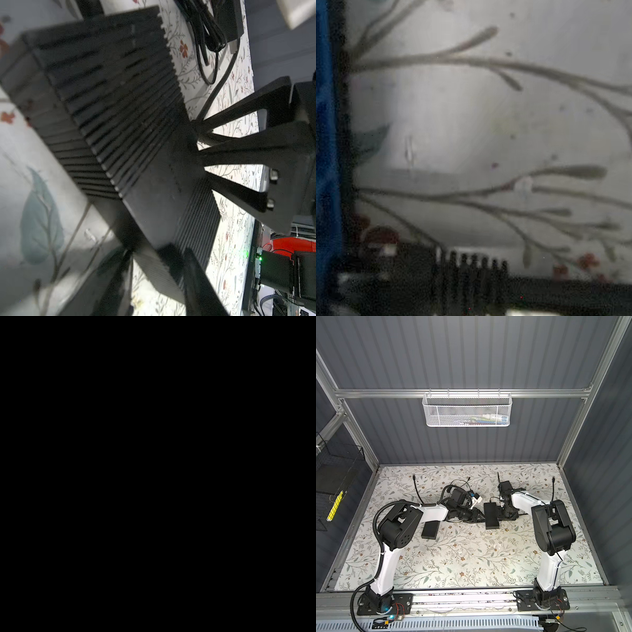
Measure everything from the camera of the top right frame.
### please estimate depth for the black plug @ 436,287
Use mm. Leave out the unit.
84

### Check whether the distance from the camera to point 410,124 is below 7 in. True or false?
true

